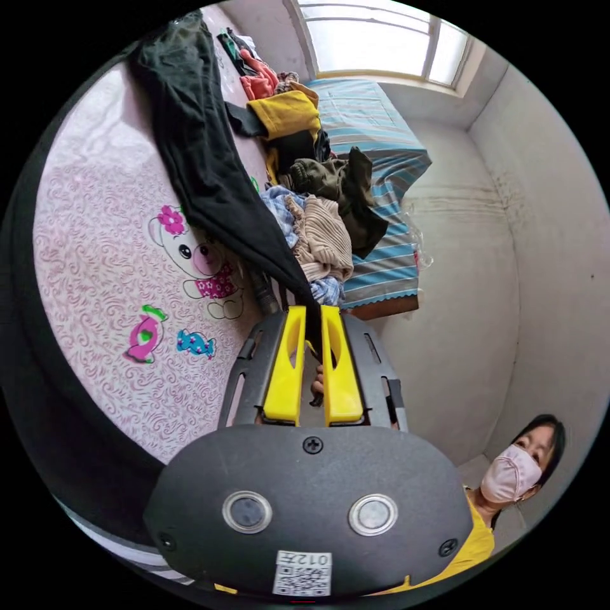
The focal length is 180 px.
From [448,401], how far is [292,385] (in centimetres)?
216.8

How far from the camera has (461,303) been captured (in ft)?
4.240

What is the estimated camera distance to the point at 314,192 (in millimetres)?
467

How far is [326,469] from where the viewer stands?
4.0 cm

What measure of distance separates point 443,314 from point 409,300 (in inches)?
32.13

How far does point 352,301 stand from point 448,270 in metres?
1.131

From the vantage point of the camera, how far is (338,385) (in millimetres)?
72

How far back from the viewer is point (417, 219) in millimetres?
1307

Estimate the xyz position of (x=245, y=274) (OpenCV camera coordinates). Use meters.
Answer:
(-0.079, -0.046, 0.222)

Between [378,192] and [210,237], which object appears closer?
[210,237]

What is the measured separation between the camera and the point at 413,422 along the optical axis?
1.454 metres

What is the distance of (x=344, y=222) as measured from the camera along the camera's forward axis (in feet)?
2.232

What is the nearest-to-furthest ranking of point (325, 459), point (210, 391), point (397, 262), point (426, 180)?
point (325, 459) → point (210, 391) → point (397, 262) → point (426, 180)

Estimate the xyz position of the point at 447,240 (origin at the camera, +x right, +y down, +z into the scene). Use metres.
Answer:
(1.286, -0.639, 1.267)

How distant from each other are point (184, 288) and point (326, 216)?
387 millimetres

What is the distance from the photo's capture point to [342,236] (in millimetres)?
480

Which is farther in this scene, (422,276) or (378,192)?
(422,276)

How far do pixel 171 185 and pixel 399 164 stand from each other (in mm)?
1219

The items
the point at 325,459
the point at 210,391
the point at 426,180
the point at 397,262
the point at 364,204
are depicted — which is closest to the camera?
the point at 325,459

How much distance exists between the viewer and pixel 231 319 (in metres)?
0.177

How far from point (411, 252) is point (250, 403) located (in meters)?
1.067

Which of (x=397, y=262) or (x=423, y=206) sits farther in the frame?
(x=423, y=206)

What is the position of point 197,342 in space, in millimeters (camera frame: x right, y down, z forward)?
(-86, 25, 124)
